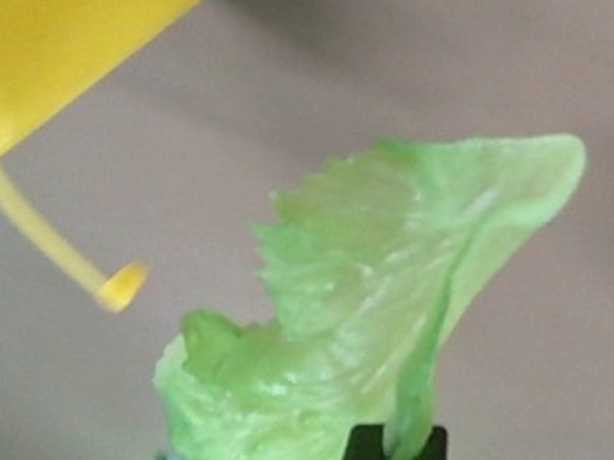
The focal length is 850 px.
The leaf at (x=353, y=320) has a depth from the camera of one hundred seventy-seven millimetres.
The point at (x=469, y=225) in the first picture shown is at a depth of one hundred sixty-six millimetres.
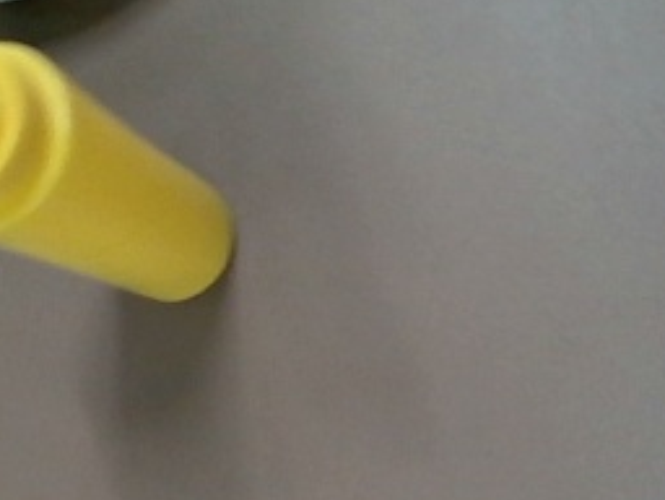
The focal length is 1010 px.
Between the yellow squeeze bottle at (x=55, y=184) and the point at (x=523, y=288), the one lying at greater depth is the point at (x=523, y=288).
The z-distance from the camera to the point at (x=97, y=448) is three hundred sixty-six millimetres.
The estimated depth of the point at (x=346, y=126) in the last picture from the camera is three hundred seventy millimetres.
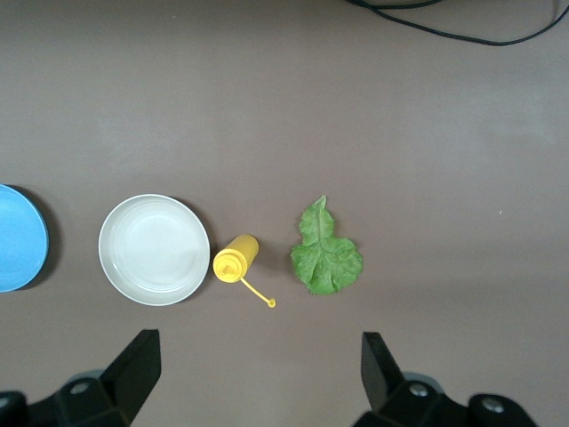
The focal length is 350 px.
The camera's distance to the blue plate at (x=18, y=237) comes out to six hundred thirteen millimetres.
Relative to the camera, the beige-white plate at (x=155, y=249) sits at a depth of six hundred nineteen millimetres.
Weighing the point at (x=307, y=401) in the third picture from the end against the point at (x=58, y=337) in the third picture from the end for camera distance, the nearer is the point at (x=307, y=401) in the third picture from the end.
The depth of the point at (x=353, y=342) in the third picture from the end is one hundred seventy-five millimetres.
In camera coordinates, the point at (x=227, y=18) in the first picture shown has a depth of three hundred fifty-nine millimetres.
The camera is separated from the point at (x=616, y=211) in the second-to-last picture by three hundred forty-four millimetres.
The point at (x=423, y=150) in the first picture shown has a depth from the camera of one hundred eighty-five millimetres.
